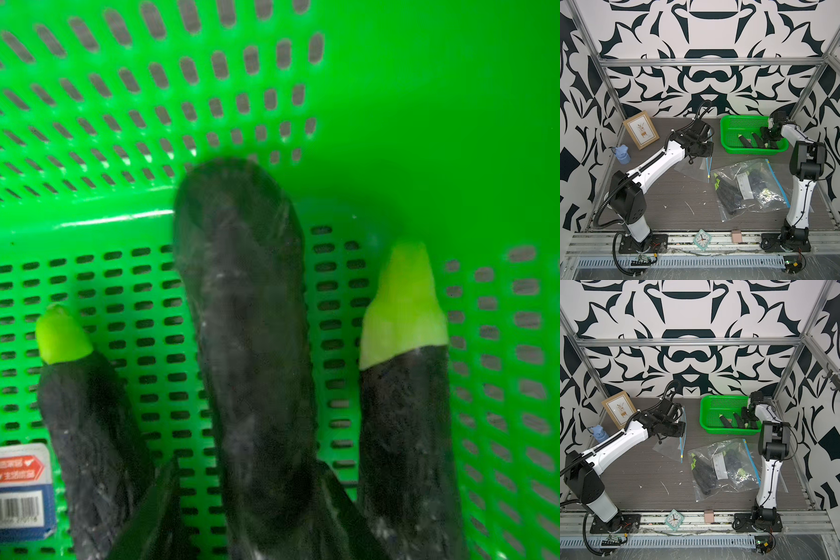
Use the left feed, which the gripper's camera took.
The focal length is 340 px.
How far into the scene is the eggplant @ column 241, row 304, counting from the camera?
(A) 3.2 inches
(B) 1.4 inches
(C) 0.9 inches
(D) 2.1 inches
(A)
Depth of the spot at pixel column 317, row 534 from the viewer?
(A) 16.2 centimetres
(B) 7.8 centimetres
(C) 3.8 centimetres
(B)
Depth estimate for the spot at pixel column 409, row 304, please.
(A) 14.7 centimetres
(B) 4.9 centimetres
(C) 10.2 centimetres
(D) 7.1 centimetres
(C)
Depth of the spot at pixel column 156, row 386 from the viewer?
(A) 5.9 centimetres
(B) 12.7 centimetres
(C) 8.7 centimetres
(B)
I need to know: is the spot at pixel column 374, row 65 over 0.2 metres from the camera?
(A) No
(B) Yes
(A)
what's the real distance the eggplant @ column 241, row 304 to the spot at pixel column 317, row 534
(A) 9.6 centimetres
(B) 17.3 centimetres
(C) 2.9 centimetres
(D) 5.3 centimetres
(D)
